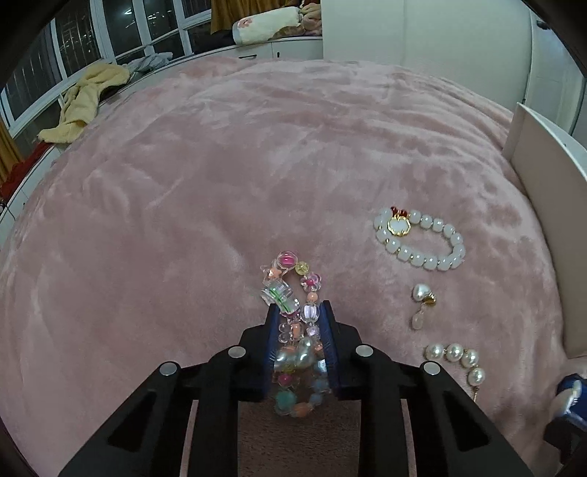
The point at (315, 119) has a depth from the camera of 23 centimeters.
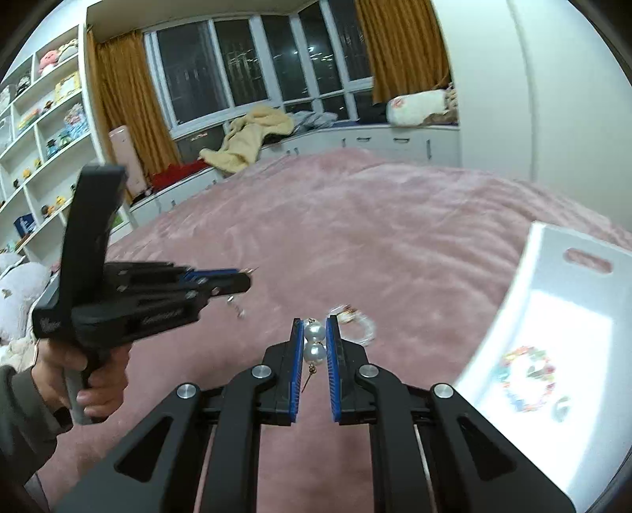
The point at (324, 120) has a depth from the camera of 200 centimeters.
